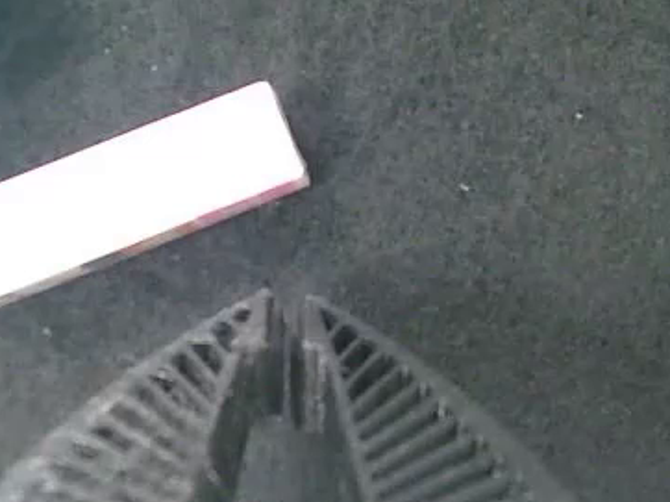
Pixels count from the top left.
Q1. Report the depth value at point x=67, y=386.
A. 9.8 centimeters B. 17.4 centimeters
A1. B

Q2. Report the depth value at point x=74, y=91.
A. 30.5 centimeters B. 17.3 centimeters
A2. B

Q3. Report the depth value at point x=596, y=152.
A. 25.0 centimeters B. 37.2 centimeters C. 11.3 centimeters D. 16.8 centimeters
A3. D

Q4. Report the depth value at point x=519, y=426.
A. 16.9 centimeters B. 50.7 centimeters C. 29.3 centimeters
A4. A

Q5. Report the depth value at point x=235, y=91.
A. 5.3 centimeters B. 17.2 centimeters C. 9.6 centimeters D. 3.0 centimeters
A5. B

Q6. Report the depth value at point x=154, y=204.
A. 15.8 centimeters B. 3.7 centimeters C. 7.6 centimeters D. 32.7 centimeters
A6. A

